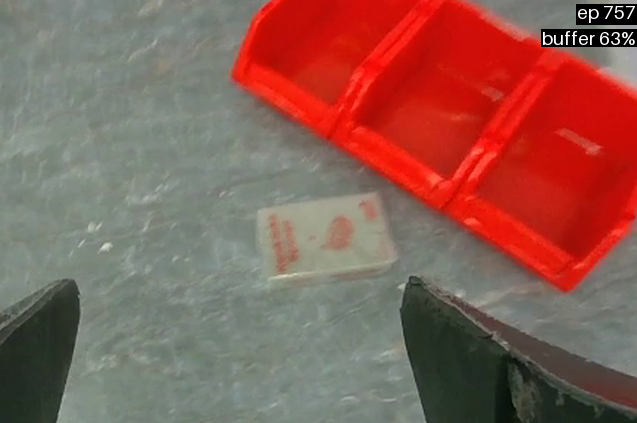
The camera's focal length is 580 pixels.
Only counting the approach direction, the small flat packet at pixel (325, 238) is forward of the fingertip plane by 0.223 meters.
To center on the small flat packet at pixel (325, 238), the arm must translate right.
